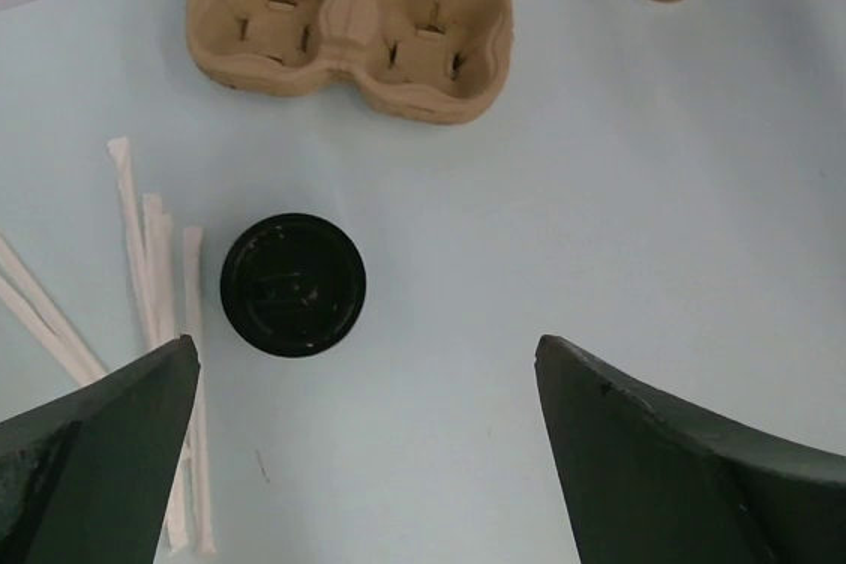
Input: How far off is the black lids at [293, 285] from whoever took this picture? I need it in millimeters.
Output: 382
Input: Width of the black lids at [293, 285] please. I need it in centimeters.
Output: 8.9
